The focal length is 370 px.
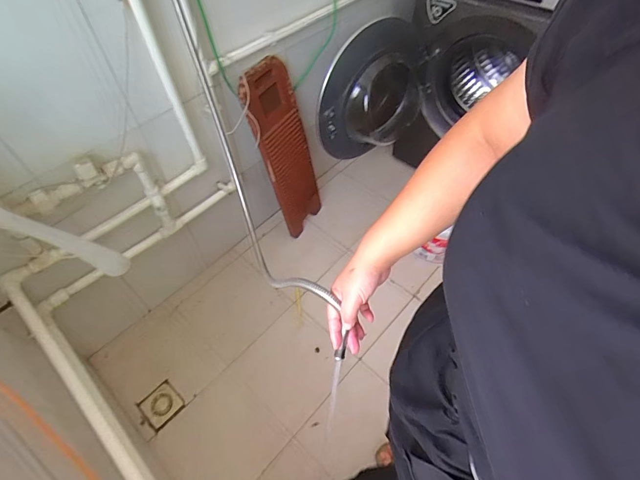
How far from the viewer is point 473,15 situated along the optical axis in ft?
3.67

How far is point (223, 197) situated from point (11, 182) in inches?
21.86

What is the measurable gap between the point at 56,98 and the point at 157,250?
0.53 meters

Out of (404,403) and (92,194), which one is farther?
(92,194)

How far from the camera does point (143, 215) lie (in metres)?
1.03

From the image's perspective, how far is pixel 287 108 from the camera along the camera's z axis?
117.4 cm

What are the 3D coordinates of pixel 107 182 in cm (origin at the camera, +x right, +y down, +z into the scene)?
(-50.6, -13.7, 87.7)

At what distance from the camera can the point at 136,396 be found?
1.14m

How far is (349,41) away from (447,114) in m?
0.59

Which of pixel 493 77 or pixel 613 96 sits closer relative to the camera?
pixel 613 96

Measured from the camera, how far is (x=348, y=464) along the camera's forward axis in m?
1.04

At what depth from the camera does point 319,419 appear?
1093mm

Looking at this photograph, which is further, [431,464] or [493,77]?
[493,77]

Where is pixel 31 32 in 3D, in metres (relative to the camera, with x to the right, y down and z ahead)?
(-0.588, -0.422, 0.749)

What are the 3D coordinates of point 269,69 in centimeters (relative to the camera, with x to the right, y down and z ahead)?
(-14.8, -49.8, 107.1)

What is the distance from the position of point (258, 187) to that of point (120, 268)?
733 millimetres

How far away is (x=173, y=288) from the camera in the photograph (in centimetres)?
135.7

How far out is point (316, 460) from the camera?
3.411ft

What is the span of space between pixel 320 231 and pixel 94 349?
892mm

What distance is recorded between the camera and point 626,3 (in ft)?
0.61

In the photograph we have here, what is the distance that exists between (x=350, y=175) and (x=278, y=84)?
664 millimetres

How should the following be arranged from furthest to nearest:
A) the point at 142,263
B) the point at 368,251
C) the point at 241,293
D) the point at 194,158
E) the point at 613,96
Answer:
the point at 241,293
the point at 142,263
the point at 194,158
the point at 368,251
the point at 613,96

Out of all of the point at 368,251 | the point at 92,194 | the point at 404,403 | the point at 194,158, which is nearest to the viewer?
the point at 404,403
